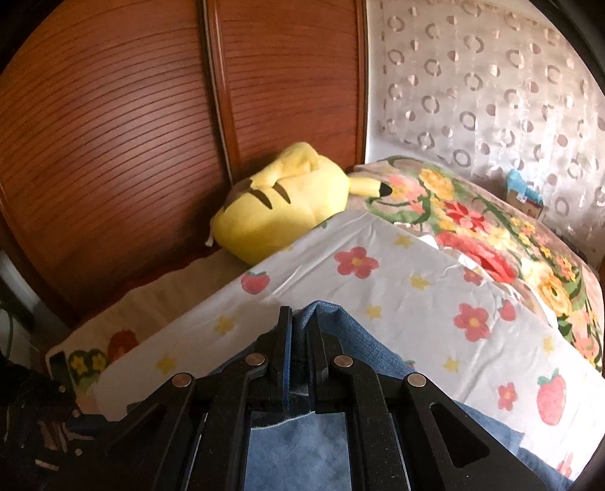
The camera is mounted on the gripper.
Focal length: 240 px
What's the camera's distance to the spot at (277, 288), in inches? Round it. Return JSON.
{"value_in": 11}
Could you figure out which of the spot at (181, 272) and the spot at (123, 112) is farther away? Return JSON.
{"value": "spot at (181, 272)"}
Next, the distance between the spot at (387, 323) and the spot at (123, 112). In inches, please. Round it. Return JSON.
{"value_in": 27}
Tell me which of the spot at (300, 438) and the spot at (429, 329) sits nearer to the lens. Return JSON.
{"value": "spot at (300, 438)"}
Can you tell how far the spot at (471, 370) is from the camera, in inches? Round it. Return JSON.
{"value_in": 7}
